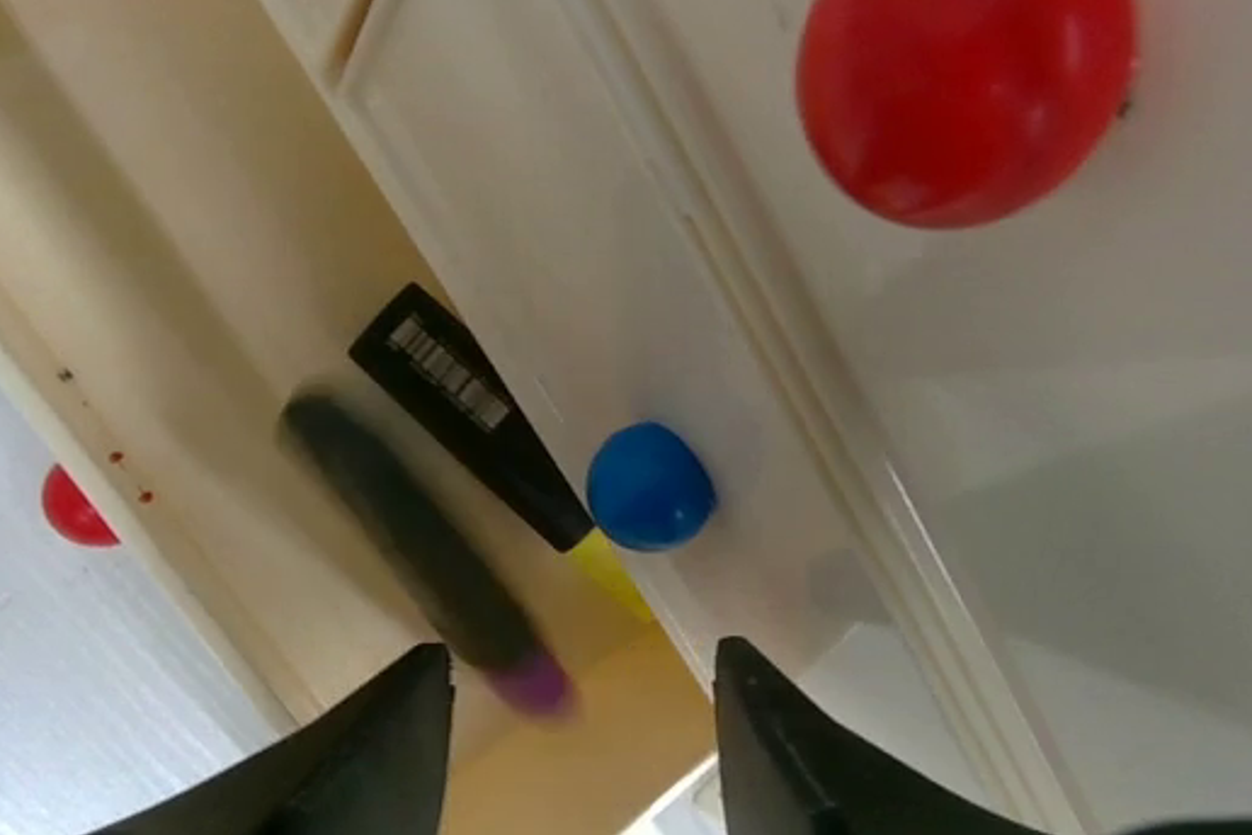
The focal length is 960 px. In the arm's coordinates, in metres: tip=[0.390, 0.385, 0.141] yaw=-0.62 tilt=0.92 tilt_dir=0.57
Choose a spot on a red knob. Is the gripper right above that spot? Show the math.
Red knob: at (966, 69)
Spot straight below the gripper: (410, 598)
Offset right in the image ≈ -0.018 m, after correcting for the viewing angle (in raw pixels, the point is right of the landing spot)
Offset up in the image ≈ 0.048 m
Image right, in the arm's axes = (cos(yaw), sin(yaw)) = (cos(-0.62), sin(-0.62)) = (0.814, -0.581)
Image up, in the arm's axes = (-sin(yaw), cos(yaw)) = (0.581, 0.814)
Move = offset right * image right + offset up * image up = -0.018 * (0.814, -0.581) + 0.048 * (0.581, 0.814) = (0.013, 0.050) m
New position = tip + move = (0.390, 0.385) + (0.013, 0.050) = (0.403, 0.435) m
Distance to move = sqrt(0.013^2 + 0.050^2) = 0.052 m
Lined up (within 0.02 m)? 0.052 >= 0.02, so no
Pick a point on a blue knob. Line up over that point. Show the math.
Blue knob: at (649, 484)
Spot straight below the gripper: (410, 598)
Offset right in the image ≈ 0.003 m
Offset up in the image ≈ 0.027 m
Image right, in the arm's axes = (cos(yaw), sin(yaw)) = (cos(-0.62), sin(-0.62)) = (0.814, -0.581)
Image up, in the arm's axes = (-sin(yaw), cos(yaw)) = (0.581, 0.814)
Move = offset right * image right + offset up * image up = 0.003 * (0.814, -0.581) + 0.027 * (0.581, 0.814) = (0.018, 0.020) m
New position = tip + move = (0.390, 0.385) + (0.018, 0.020) = (0.408, 0.405) m
Distance to move = sqrt(0.018^2 + 0.020^2) = 0.027 m
Lined up to begin with (within 0.02 m)? 0.027 >= 0.02, so no
